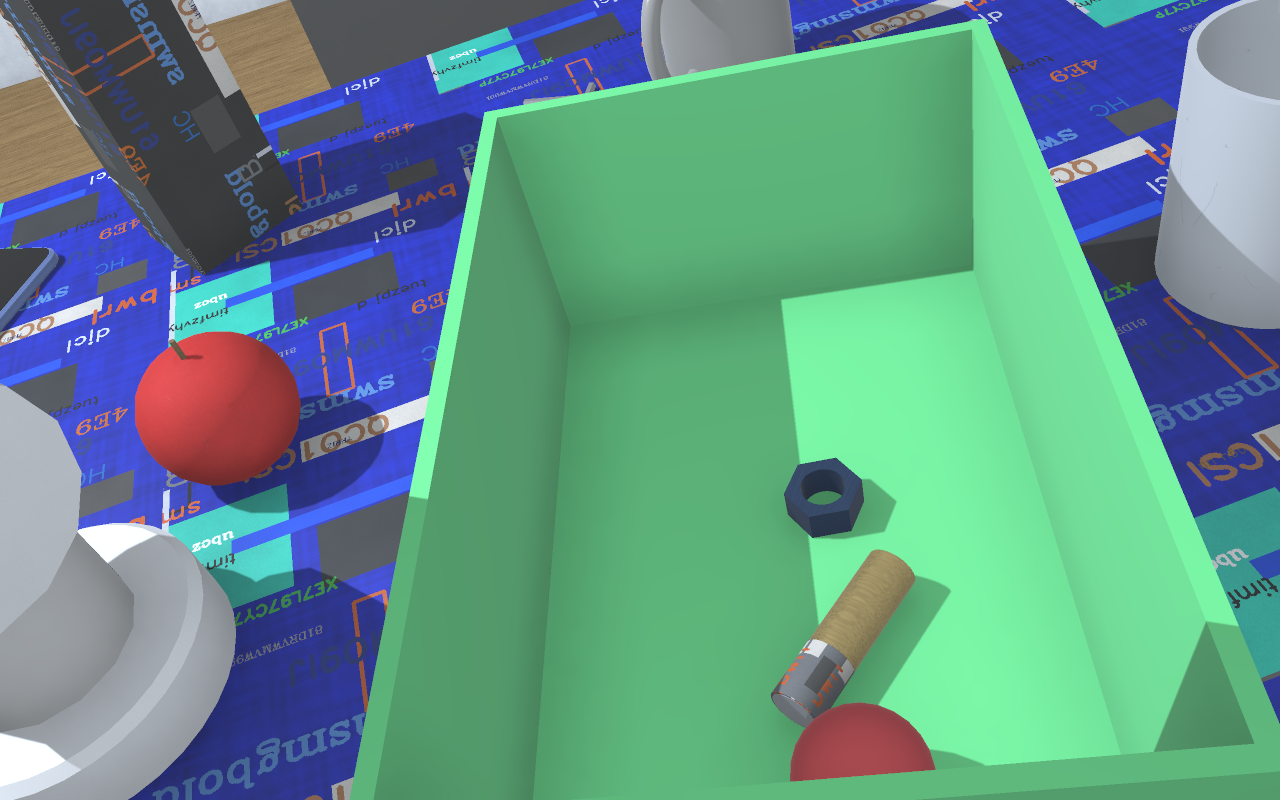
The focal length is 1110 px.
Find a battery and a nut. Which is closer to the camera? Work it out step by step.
Battery: pixel (843, 638), depth ≈ 36.7 cm
Nut: pixel (822, 481), depth ≈ 42.8 cm
Comparison: 36.7 < 42.8
Closer to the camera: battery
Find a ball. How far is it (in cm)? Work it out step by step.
Pixel: (858, 744)
Edge pixels: (796, 744), (920, 734)
Apparent size = sqrt((920 - 796)^2 + (744 - 734)^2) = 124 px
Real size ≈ 3.6 cm
Distance from the camera = focal length * real size / apparent size = 1110 * 3.6 / 124 = 32.2 cm
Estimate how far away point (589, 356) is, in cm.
51.4
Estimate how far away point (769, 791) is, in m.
0.23
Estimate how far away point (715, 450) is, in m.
0.46
